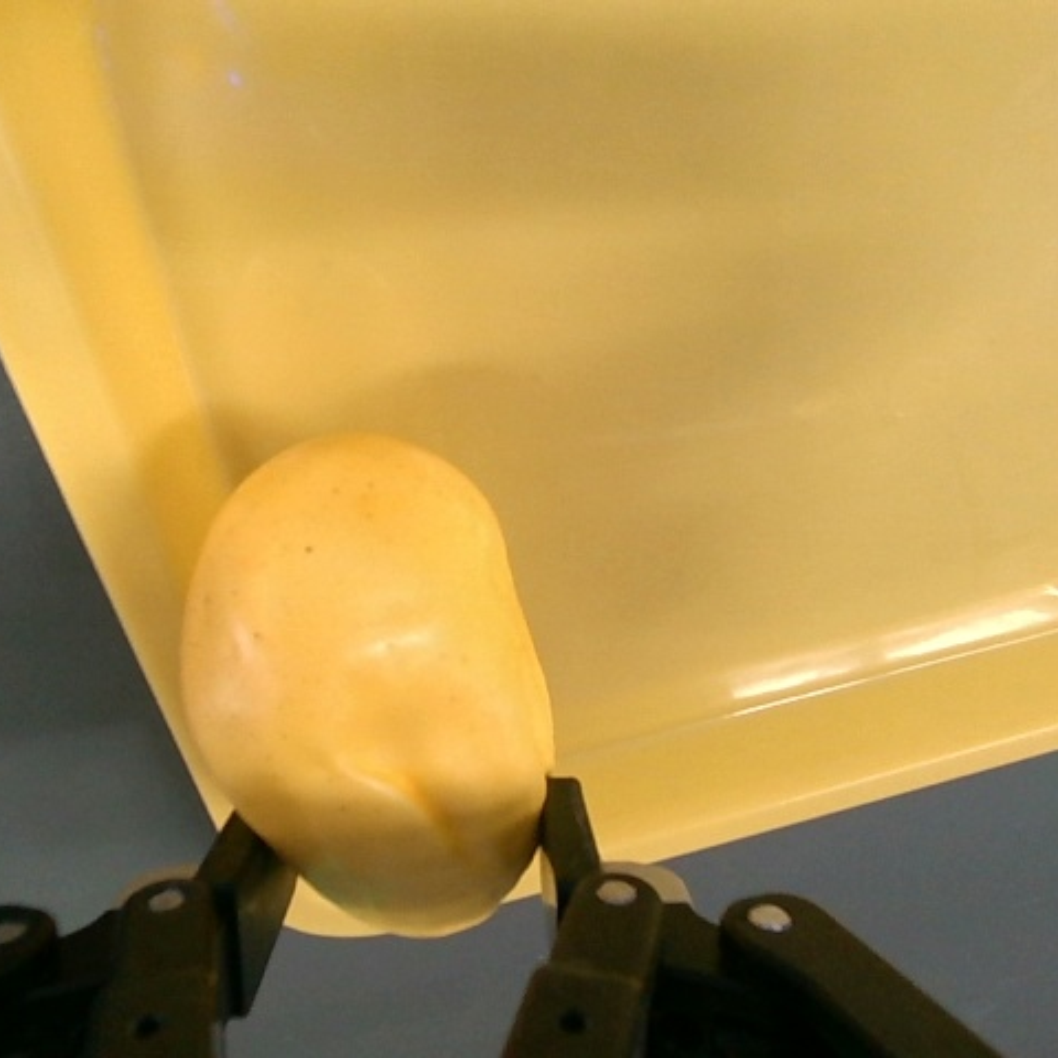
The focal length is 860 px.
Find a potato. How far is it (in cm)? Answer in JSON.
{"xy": [366, 699], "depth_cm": 12.4}
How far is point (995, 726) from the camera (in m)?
0.27
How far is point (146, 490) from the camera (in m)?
0.16
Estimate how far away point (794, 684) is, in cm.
27.3
